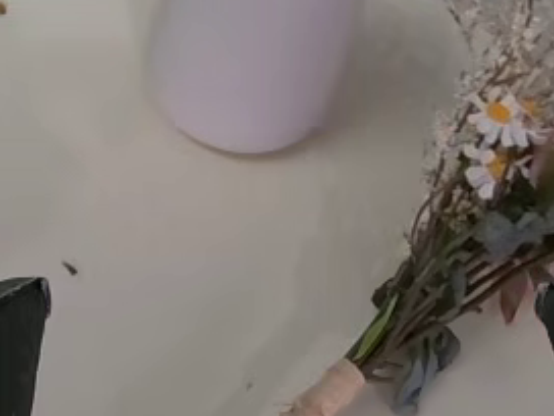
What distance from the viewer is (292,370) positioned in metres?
0.302

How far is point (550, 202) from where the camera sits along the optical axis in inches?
10.29

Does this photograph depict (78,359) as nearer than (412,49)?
Yes

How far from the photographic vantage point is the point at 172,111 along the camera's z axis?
33.1 centimetres

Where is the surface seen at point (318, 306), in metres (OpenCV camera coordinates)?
(0.016, 0.039, 0.317)

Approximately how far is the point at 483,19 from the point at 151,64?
133 millimetres

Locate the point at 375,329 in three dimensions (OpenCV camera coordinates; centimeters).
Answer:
(3.4, 4.2, 27.9)

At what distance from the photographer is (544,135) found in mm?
267

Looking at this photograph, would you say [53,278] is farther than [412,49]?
No

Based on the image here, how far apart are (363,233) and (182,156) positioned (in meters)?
0.082

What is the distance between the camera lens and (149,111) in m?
0.340

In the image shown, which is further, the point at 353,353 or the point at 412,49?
the point at 412,49

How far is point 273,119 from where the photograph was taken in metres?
0.319

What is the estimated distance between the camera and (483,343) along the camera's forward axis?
1.071 feet

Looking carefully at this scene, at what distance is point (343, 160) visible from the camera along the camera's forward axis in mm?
352

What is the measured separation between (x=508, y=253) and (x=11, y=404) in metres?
0.209

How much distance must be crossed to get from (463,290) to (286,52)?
10.3cm

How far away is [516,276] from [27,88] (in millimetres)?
205

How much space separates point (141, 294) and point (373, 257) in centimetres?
9.6

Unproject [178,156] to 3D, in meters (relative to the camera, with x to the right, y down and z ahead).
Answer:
(-0.041, -0.022, 0.333)

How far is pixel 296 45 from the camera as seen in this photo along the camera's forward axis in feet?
0.940
